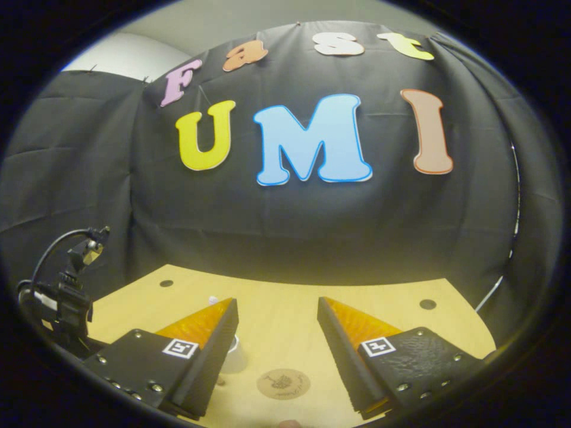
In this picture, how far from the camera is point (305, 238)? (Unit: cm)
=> 57.2cm.
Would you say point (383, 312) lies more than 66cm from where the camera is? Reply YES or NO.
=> NO.
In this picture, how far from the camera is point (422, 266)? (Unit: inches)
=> 18.3in.
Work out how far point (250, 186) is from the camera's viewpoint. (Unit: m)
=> 0.623m.
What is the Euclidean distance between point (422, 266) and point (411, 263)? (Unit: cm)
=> 5.0cm.
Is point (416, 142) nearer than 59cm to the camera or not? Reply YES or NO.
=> YES.
